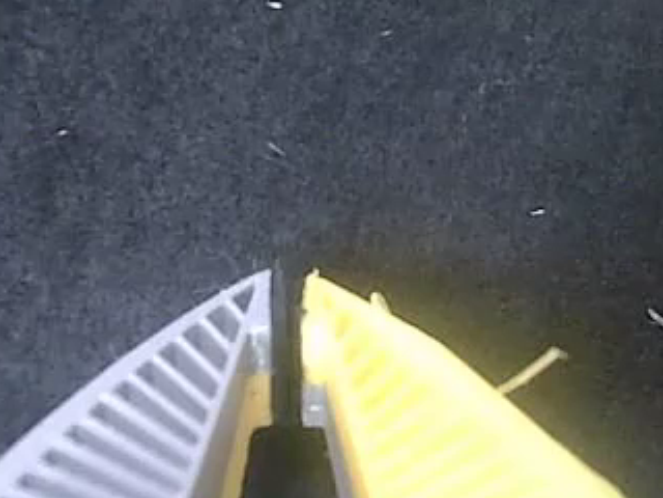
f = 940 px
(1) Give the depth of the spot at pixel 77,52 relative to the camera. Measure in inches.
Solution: Approximately 5.4 inches
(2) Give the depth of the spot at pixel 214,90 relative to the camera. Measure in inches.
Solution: Approximately 5.4 inches
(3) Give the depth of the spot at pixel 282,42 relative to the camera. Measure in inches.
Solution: Approximately 5.4 inches
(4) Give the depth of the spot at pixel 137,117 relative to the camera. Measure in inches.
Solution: Approximately 5.4 inches
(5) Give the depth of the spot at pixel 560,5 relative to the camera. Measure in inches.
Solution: Approximately 5.5 inches
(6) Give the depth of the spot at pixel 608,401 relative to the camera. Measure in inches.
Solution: Approximately 5.6 inches
